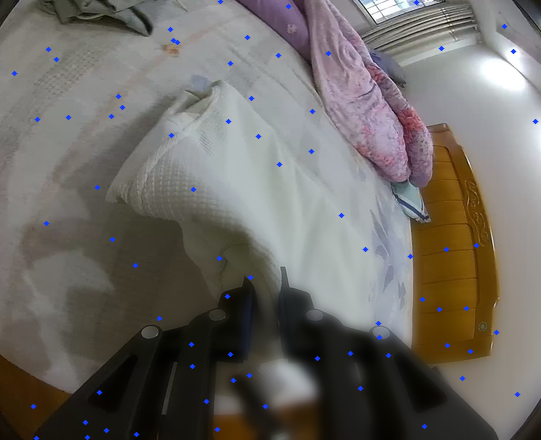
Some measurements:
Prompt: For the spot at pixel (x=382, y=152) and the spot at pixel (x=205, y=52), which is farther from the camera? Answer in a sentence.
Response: That's the spot at pixel (x=382, y=152).

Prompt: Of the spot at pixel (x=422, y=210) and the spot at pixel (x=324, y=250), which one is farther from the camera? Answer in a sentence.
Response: The farther one is the spot at pixel (x=422, y=210).

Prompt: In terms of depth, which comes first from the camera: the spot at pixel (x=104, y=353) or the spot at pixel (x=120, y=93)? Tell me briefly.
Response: Closer: the spot at pixel (x=104, y=353)

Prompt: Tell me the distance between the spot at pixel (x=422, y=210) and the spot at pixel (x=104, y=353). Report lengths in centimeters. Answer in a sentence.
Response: My estimate is 146.8 centimetres.

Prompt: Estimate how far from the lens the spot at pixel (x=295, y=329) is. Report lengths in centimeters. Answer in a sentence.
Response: I'd estimate 6.9 centimetres.

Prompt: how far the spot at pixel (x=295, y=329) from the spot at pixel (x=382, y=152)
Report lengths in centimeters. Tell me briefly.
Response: Looks like 80.9 centimetres.

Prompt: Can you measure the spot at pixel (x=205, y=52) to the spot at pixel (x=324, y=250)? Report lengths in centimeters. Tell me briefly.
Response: 40.1 centimetres or so.

